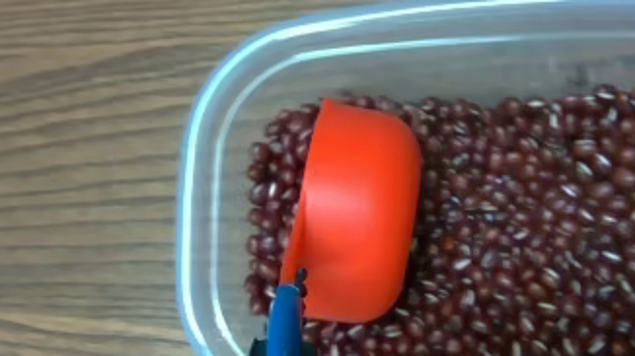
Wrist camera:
From the viewpoint of this photo, the scoop at x=349, y=244 is 16.4 cm away.
In real life, the scoop at x=349, y=244 is about 6.0 cm long.
